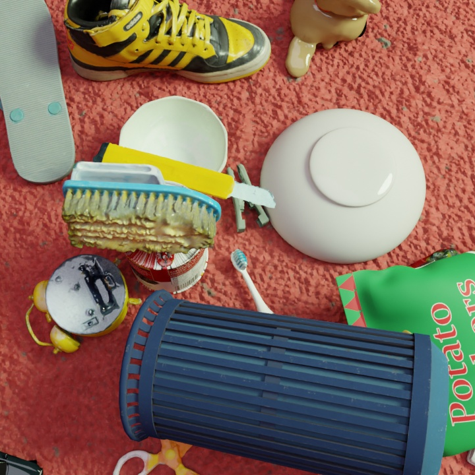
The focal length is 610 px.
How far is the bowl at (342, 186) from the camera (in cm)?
64.0
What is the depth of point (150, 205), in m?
0.503
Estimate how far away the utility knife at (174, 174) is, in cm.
61.2
